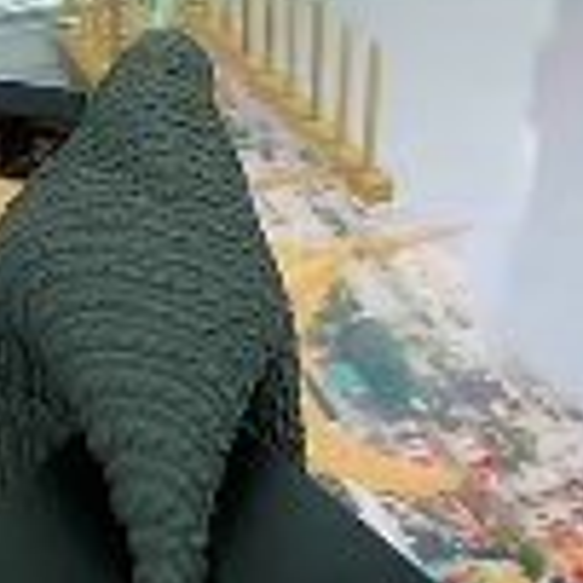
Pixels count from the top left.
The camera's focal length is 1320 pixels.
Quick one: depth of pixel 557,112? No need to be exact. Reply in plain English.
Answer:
109 cm or so.
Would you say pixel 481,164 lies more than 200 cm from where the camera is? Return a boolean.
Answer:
False
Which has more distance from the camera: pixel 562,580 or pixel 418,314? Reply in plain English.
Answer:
The more distant is pixel 418,314.
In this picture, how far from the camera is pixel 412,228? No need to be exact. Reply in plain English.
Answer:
That's 91 cm.
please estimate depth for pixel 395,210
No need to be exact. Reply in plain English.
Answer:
Depth: 93 cm.
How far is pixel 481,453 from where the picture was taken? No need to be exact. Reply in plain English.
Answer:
70 cm from the camera.
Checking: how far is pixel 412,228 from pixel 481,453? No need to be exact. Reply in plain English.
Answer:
roughly 25 cm
